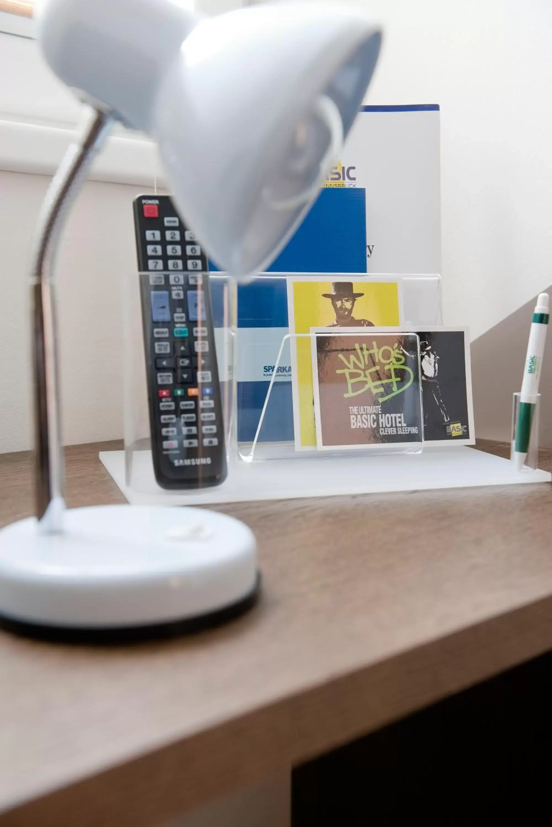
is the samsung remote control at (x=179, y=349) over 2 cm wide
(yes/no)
Yes
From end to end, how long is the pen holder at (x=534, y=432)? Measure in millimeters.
Around 58 mm, longest side.
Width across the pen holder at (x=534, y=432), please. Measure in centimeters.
2.0 cm or so.
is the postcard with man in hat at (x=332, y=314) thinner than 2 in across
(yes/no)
No
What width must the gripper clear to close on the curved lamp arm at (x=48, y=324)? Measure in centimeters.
1.1 cm
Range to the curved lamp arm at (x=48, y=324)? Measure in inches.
Around 24.2 in.
